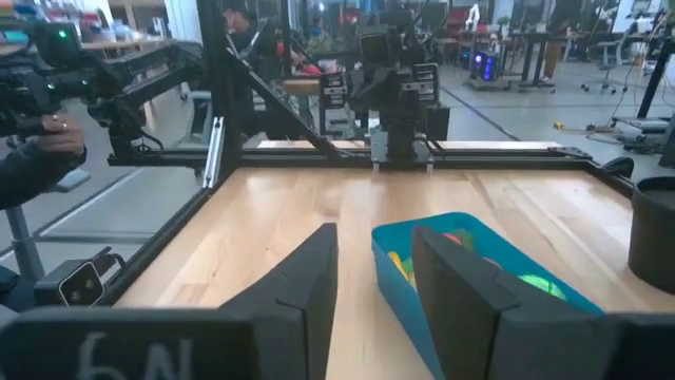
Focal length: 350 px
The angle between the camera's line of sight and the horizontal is 25°.
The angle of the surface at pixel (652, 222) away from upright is 12°.
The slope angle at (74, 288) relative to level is 85°.
